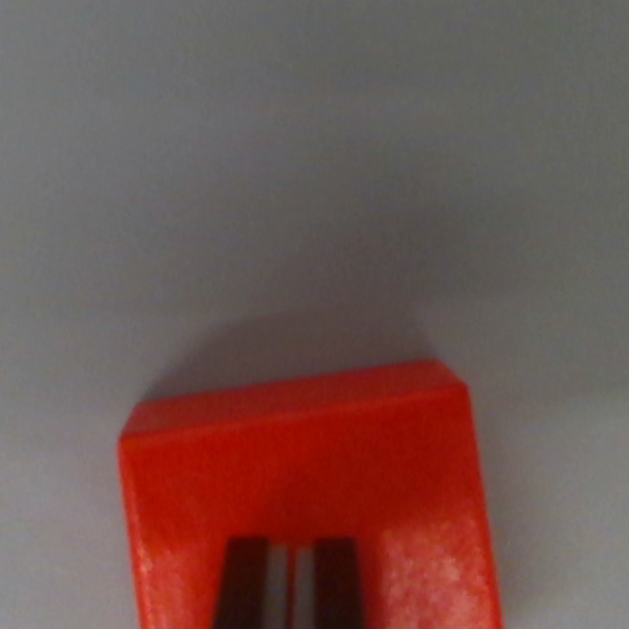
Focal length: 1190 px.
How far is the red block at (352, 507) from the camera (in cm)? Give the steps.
Actual span ≈ 4.5 cm
Edge pixels: (129, 537), (483, 490)
Span in the image = sqrt((483 - 129)^2 + (537 - 490)^2) = 357 px
Distance from the camera = focal length * actual span / span in the image = 1190 * 4.5 / 357 = 15.0 cm
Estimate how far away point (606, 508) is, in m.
0.172
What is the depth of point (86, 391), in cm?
16.6
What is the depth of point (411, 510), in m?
0.150
